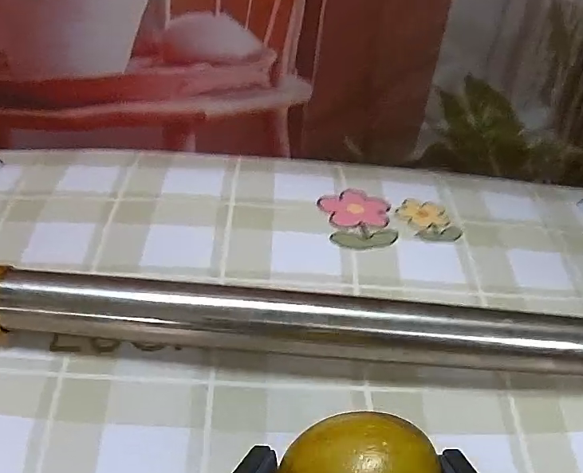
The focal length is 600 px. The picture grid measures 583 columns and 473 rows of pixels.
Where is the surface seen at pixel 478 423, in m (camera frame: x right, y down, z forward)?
(0.076, 0.076, 0.227)

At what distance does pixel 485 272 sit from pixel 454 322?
77 mm

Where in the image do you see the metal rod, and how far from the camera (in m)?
[444,330], 0.234 m

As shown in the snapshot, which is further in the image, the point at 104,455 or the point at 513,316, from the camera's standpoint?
the point at 513,316

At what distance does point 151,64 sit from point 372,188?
0.256 meters

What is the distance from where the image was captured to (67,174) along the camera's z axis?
34.4cm

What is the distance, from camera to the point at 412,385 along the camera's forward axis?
24.0 centimetres

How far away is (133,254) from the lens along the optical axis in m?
0.289

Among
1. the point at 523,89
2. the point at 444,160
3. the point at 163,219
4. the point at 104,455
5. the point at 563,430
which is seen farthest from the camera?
the point at 444,160

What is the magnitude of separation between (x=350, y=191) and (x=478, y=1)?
26.6 centimetres

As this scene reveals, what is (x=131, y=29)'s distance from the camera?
0.477m

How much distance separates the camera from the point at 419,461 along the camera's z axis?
125 mm

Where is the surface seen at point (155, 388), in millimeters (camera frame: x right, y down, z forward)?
(-55, 59, 228)

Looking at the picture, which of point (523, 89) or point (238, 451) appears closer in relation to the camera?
point (238, 451)

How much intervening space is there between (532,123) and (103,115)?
419 mm

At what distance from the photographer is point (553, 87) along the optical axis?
21.50 inches

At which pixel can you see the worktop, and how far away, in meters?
(44, 418), 0.212 meters

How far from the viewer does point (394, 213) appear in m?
0.338

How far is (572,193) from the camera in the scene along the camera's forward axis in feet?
1.254
